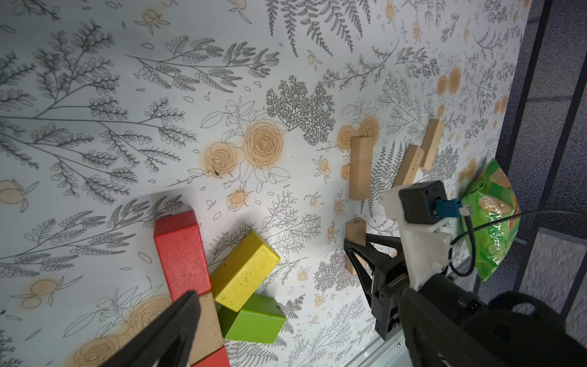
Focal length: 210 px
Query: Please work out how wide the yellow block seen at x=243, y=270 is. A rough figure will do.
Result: Around 40 millimeters.
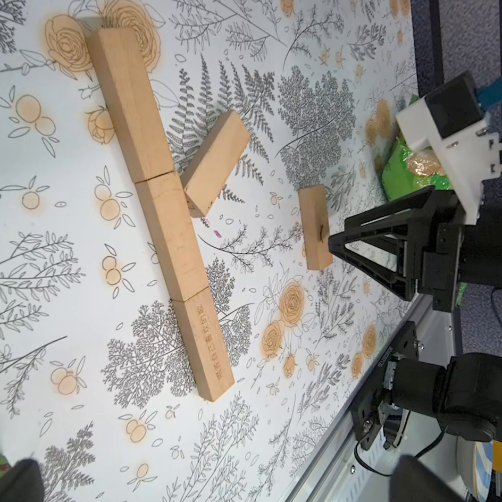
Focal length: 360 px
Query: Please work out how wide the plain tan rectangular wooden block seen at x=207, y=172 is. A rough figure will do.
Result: Around 27 millimeters.
